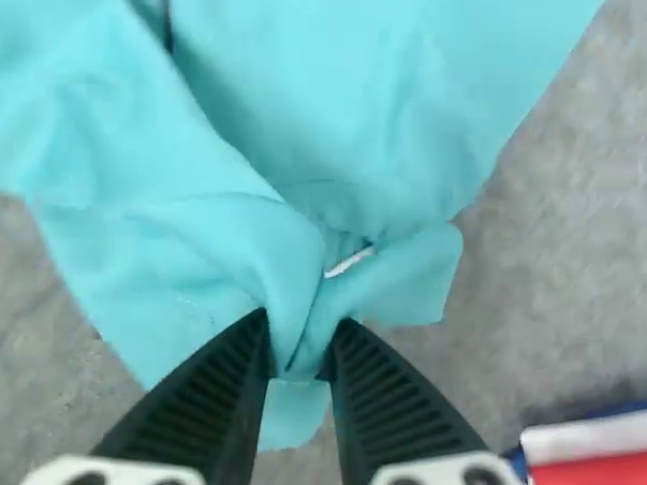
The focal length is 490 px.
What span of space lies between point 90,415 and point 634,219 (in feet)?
0.871

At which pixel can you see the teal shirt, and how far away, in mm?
(306, 174), 178 mm

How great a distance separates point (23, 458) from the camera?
18.1 centimetres

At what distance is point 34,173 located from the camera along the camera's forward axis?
148mm

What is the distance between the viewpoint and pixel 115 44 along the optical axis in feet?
0.481

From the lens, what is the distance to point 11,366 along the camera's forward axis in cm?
17.3

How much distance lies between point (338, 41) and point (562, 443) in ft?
0.664

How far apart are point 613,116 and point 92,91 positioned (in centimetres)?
22.5

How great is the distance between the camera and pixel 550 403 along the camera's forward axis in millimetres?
255

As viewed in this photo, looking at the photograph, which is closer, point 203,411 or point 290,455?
point 203,411

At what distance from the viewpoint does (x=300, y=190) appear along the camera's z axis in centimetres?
17.8

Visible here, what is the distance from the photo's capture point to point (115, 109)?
151 mm

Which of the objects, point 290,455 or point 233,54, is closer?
point 233,54

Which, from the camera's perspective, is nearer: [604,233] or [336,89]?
[336,89]

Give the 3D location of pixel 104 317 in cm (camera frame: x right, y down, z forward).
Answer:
(-7.4, 2.5, 16.7)

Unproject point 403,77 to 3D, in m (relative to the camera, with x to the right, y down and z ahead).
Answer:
(0.030, -0.061, 0.179)

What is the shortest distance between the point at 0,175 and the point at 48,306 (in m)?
0.049

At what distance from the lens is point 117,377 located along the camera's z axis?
0.609 feet
